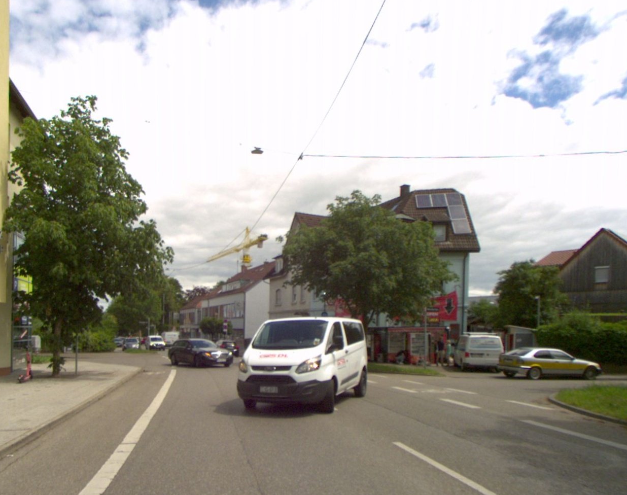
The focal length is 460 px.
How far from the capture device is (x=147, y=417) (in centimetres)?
888

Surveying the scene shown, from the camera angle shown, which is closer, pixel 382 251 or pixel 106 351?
pixel 382 251

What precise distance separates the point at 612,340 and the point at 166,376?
833 inches

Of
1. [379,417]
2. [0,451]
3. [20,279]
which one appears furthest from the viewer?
[20,279]

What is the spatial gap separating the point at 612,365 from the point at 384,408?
746 inches

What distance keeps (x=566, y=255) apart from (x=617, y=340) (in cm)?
1827

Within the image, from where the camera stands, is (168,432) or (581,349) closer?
(168,432)

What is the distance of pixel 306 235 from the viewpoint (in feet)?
86.9

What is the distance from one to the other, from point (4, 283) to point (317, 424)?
1283cm

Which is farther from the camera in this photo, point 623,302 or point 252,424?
point 623,302

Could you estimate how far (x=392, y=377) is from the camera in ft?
71.8

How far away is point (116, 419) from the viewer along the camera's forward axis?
28.7ft

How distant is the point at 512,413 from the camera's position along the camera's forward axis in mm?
11170

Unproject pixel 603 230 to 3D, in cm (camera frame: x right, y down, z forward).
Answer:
(1819, -66, 3415)

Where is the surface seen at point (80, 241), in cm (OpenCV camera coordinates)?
(-816, -27, 1527)

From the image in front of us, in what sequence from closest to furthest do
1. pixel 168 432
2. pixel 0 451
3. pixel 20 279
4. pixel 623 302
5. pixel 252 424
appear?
pixel 0 451 < pixel 168 432 < pixel 252 424 < pixel 20 279 < pixel 623 302

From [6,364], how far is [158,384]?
696 cm

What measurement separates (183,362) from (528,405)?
1631cm

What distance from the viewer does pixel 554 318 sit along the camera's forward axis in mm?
27406

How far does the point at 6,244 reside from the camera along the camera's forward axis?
15.1 meters

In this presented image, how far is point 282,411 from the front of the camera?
9860 millimetres

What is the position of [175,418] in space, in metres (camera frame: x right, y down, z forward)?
(-2.87, 3.47, 8.77)

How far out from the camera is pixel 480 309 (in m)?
45.0
